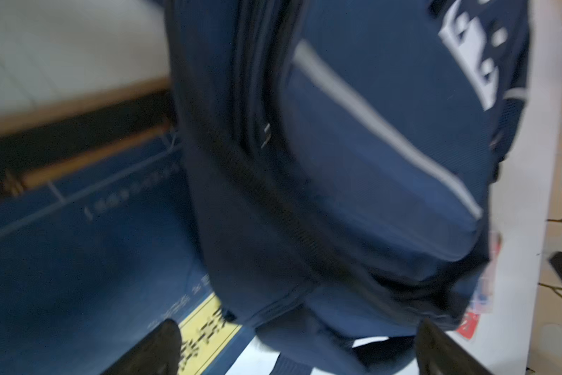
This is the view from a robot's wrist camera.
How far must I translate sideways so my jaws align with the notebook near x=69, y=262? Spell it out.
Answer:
Ten centimetres to the left.
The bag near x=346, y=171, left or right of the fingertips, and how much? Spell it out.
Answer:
Three centimetres to the right.
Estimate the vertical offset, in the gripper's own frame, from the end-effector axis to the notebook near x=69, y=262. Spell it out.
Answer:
Two centimetres up.
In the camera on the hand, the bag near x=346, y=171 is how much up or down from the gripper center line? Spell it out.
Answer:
Four centimetres up.
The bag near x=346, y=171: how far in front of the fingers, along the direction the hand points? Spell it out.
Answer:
Seven centimetres.
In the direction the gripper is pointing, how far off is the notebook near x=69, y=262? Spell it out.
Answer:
Two centimetres.
